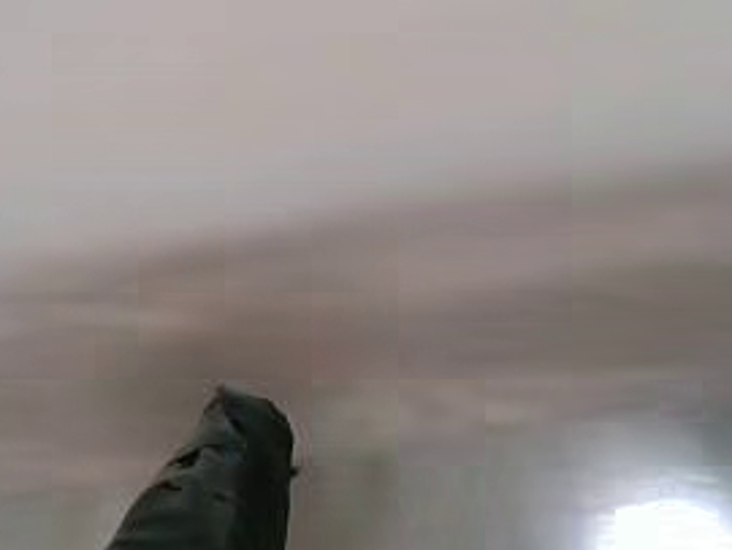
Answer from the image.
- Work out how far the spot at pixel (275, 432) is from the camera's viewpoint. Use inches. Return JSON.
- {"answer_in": 4.1}
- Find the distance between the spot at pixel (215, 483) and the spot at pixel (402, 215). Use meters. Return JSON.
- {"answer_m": 0.137}
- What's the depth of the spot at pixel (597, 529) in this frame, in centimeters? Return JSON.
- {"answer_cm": 67.3}
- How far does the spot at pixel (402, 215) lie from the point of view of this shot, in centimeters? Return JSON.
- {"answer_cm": 21.7}
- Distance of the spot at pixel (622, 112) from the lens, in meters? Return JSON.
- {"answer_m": 0.207}
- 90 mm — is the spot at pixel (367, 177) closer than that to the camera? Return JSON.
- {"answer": false}
